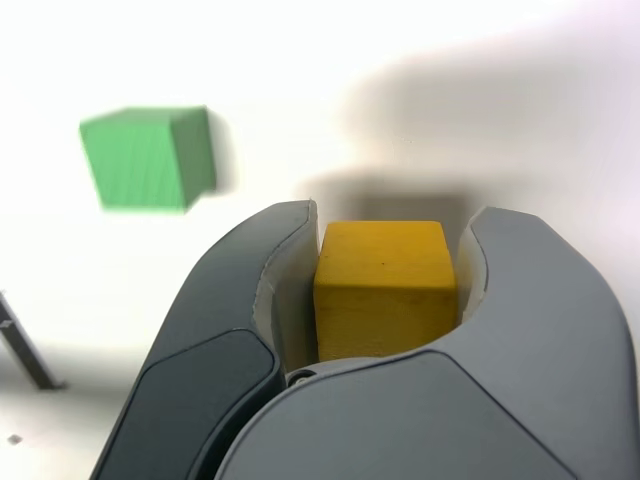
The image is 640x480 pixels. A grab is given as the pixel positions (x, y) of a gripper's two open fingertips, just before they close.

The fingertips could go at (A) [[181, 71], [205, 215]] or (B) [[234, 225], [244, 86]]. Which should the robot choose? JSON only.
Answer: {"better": "A", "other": "slips"}

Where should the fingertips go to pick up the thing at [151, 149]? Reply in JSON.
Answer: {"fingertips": [[91, 85], [234, 205]]}

